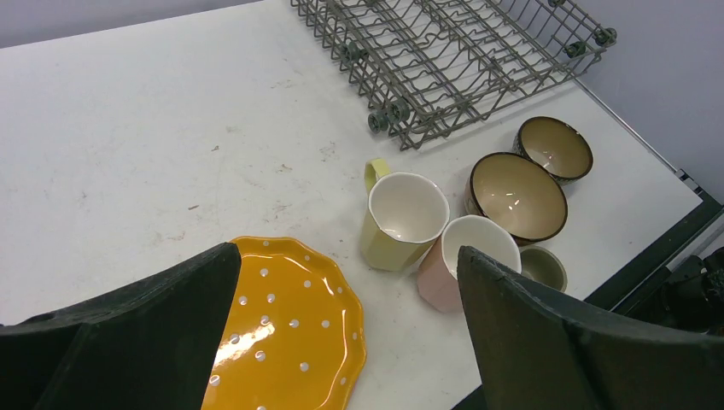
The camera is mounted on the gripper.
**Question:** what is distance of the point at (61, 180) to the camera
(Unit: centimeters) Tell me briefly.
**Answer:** From the lens, the point at (61, 180) is about 43.6 cm away.

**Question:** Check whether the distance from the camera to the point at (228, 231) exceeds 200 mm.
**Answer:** yep

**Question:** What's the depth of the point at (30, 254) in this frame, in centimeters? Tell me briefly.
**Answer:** The point at (30, 254) lies at roughly 39.1 cm from the camera.

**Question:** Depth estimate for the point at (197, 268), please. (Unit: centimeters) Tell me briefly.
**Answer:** The point at (197, 268) appears at a camera distance of 11.2 cm.

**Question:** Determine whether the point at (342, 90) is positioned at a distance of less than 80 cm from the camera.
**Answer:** yep

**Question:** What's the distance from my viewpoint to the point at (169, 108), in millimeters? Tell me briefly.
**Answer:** Along the camera's viewing axis, the point at (169, 108) is 514 mm out.

